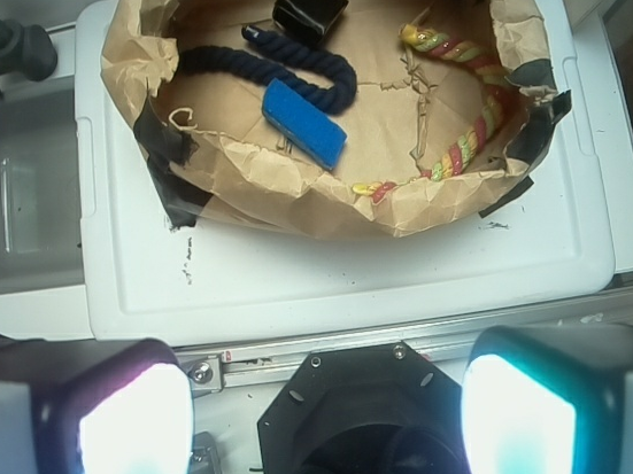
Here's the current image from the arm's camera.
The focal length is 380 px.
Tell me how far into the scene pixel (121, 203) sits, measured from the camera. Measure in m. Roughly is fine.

0.30 metres

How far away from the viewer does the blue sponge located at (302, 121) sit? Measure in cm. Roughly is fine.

27 centimetres

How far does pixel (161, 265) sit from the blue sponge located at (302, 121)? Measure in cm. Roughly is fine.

16 centimetres

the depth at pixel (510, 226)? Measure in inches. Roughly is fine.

12 inches

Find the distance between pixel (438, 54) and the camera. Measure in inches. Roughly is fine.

11 inches

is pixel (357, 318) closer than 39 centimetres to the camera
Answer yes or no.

Yes

